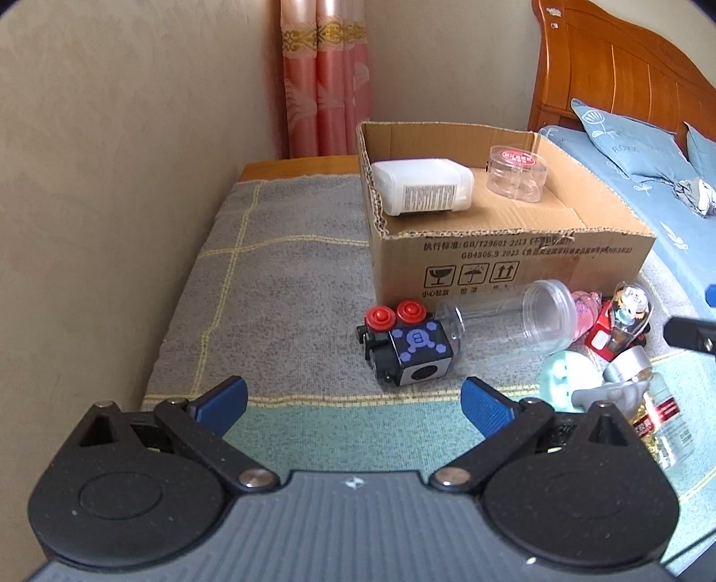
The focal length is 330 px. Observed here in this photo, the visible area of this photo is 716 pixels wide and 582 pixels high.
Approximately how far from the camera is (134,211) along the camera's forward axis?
0.216 metres

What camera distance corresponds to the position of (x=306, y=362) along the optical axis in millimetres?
223

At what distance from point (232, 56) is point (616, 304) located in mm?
550

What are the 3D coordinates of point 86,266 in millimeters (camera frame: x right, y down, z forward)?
(-173, -22, 165)

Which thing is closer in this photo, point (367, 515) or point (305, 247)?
point (367, 515)

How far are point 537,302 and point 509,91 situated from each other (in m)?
1.365

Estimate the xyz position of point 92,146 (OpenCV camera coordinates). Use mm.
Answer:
(-175, -103, 155)

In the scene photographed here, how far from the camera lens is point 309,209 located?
0.343m

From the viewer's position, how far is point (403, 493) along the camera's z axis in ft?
0.181

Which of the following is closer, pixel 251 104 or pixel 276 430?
pixel 276 430

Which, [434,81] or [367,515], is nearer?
[367,515]

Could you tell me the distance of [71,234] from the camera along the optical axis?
0.486ft

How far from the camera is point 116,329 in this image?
0.195 m

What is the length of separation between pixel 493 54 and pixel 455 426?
1433 millimetres

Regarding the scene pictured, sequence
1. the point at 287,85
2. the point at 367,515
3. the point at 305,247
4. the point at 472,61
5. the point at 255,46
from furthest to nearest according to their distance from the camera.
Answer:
the point at 472,61 > the point at 287,85 > the point at 255,46 > the point at 305,247 > the point at 367,515

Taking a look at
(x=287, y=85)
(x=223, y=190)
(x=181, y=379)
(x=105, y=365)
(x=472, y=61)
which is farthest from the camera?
(x=472, y=61)

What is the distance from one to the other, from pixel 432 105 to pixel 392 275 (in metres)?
1.294

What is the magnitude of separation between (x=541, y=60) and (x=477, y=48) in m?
0.262

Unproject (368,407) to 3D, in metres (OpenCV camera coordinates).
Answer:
(0.009, 0.067, 0.201)

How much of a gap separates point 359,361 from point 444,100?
133.4cm

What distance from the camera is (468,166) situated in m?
0.405

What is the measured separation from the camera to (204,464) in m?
0.065

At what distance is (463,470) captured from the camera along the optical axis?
0.061m
